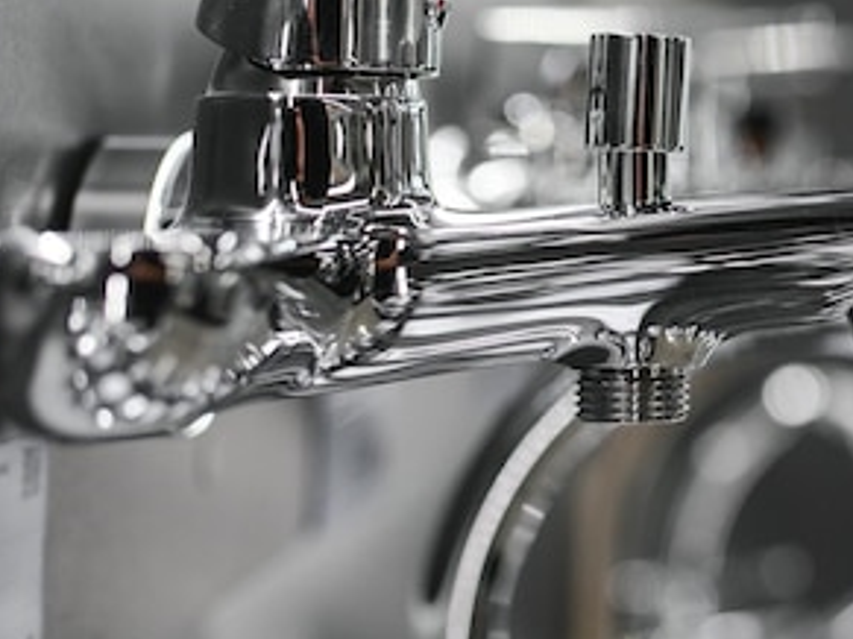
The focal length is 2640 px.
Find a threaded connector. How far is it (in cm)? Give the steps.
Pixel: (634, 394)
Opposite edges: (578, 394), (690, 394)
Size in pixels = 690 - 578 = 112 px
Actual size ≈ 2.1 cm
Distance from the camera = focal length * actual size / size in pixels = 2640 * 2.1 / 112 = 49.5 cm
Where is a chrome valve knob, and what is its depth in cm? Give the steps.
Pixel: (637, 115)
Opposite edges: (628, 212), (640, 33)
Size in pixels = sqrt((640 - 628)^2 + (212 - 33)^2) = 179 px
Actual size ≈ 3.4 cm
Distance from the camera = focal length * actual size / size in pixels = 2640 * 3.4 / 179 = 50.1 cm
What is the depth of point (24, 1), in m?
0.519
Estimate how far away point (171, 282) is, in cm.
39.7
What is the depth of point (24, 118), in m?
0.519
